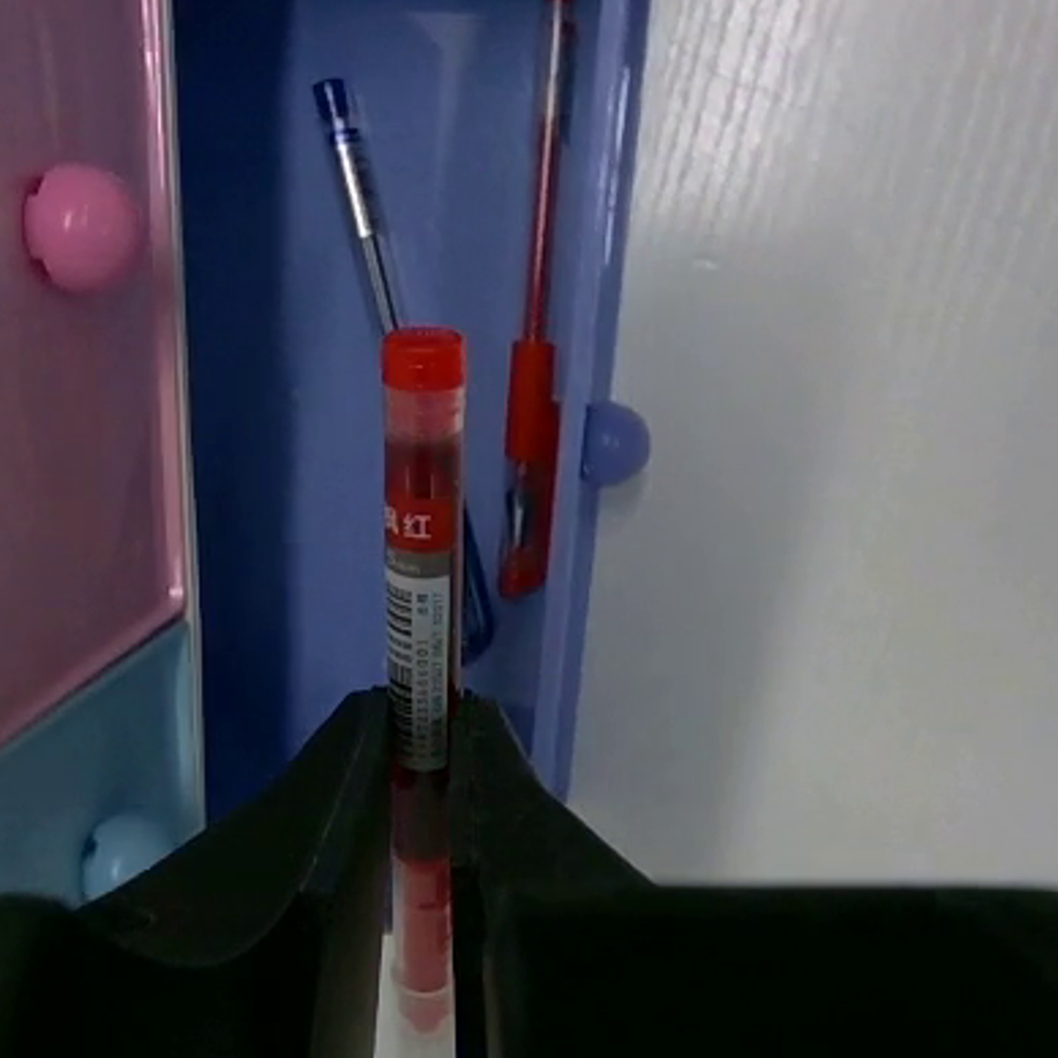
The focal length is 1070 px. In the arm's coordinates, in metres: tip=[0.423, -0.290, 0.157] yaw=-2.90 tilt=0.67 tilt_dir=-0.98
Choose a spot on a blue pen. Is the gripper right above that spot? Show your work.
Blue pen: at (358, 194)
Going straight down, the gripper lands at: (417, 720)
Offset right in the image ≈ -0.053 m
Offset up in the image ≈ 0.084 m
Image right, in the arm's axes = (cos(yaw), sin(yaw)) = (cos(-2.90), sin(-2.90)) = (-0.971, -0.239)
Image up, in the arm's axes = (-sin(yaw), cos(yaw)) = (0.239, -0.971)
Move = offset right × image right + offset up × image up = -0.053 × (-0.971, -0.239) + 0.084 × (0.239, -0.971) = (0.072, -0.069) m
Target = tip + move = (0.423, -0.290) + (0.072, -0.069) = (0.495, -0.359) m
Distance to move = √(0.072² + (-0.069)²) = 0.100 m
Lined up (within 0.02 m)? 0.100 ≥ 0.02, so no
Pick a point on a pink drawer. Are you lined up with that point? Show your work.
Pink drawer: at (20, 426)
Going straight down, the gripper lands at: (417, 720)
Offset right in the image ≈ -0.061 m
Offset up in the image ≈ 0.040 m
Image right, in the arm's axes = (cos(yaw), sin(yaw)) = (cos(-2.90), sin(-2.90)) = (-0.971, -0.239)
Image up, in the arm's axes = (-sin(yaw), cos(yaw)) = (0.239, -0.971)
Move = offset right × image right + offset up × image up = -0.061 × (-0.971, -0.239) + 0.040 × (0.239, -0.971) = (0.069, -0.024) m
Target = tip + move = (0.423, -0.290) + (0.069, -0.024) = (0.492, -0.314) m
Distance to move = √(0.069² + (-0.024)²) = 0.073 m
Lined up (within 0.02 m)? 0.073 ≥ 0.02, so no
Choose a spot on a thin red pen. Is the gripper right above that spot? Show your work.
Thin red pen: at (418, 557)
Going straight down, the gripper lands at: (417, 720)
Offset right in the image ≈ 0.005 m
Offset up in the image ≈ 0.026 m
Image right, in the arm's axes = (cos(yaw), sin(yaw)) = (cos(-2.90), sin(-2.90)) = (-0.971, -0.239)
Image up, in the arm's axes = (-sin(yaw), cos(yaw)) = (0.239, -0.971)
Move = offset right × image right + offset up × image up = 0.005 × (-0.971, -0.239) + 0.026 × (0.239, -0.971) = (0.001, -0.026) m
Target = tip + move = (0.423, -0.290) + (0.001, -0.026) = (0.424, -0.316) m
Distance to move = √(0.001² + (-0.026)²) = 0.026 m
Lined up (within 0.02 m)? 0.026 ≥ 0.02, so no
